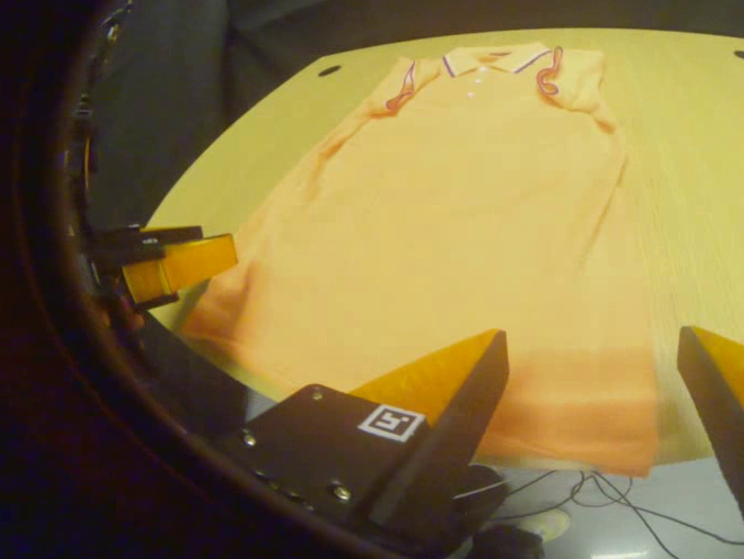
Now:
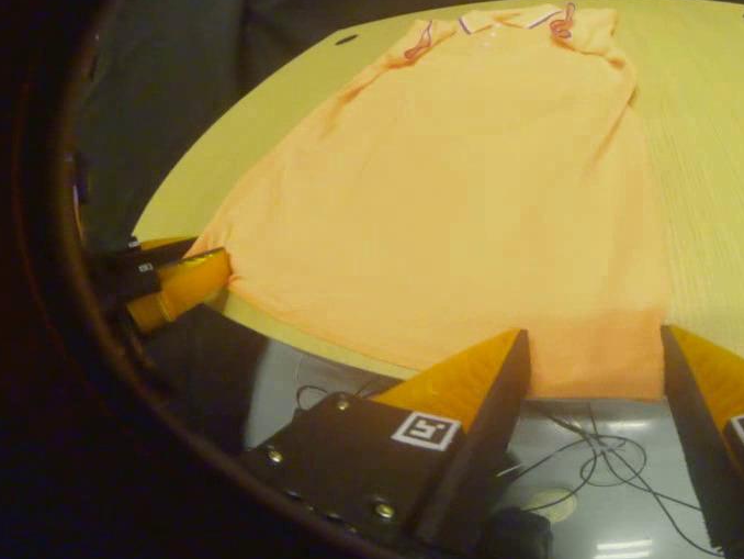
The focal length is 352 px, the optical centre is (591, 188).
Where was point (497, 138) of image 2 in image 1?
[483, 218]
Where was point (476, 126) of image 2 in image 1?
[461, 201]
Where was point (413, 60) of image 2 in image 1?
[394, 111]
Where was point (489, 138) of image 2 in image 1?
[475, 218]
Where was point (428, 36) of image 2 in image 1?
[411, 80]
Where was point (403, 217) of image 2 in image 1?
[396, 306]
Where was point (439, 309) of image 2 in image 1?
hidden
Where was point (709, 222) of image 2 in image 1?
[692, 316]
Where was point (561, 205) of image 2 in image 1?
[549, 301]
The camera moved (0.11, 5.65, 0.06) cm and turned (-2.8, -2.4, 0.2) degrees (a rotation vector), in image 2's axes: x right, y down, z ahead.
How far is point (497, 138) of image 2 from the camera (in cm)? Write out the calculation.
Match in image 1: (483, 218)
Lens distortion: too large to triangulate
Estimated depth ~ 26.0 cm
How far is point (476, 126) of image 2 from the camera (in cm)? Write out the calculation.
Match in image 1: (461, 201)
Lens distortion: too large to triangulate
Estimated depth ~ 27.3 cm
